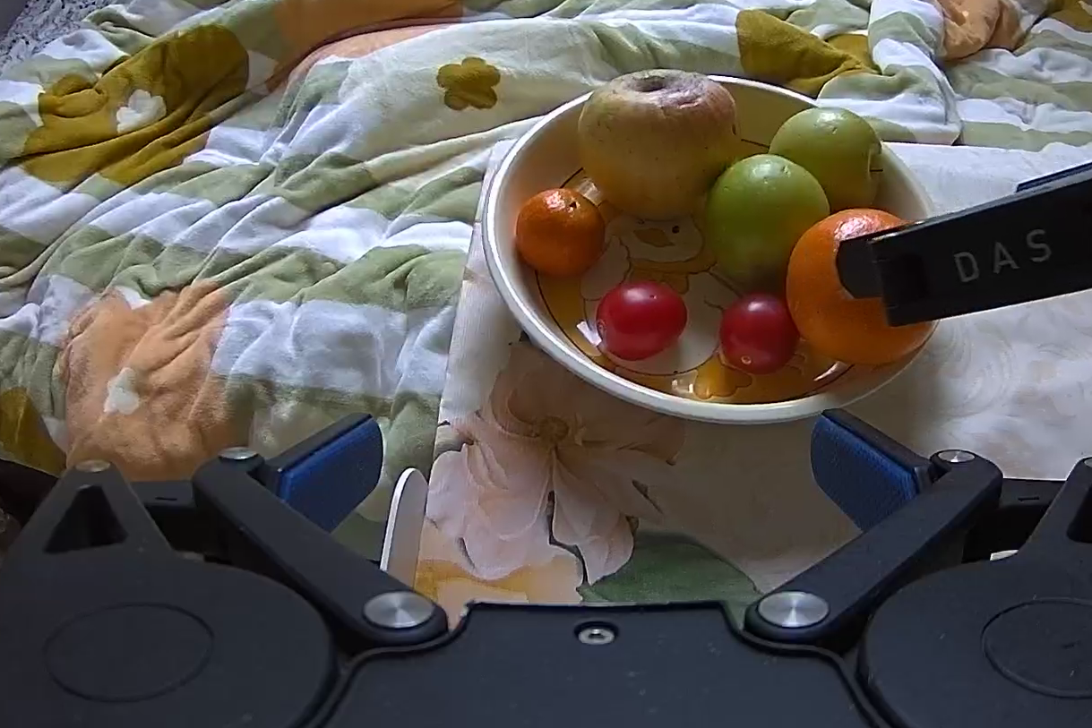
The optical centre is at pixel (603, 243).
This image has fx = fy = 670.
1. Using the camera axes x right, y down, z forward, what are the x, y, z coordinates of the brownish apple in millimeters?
[23, -45, 262]
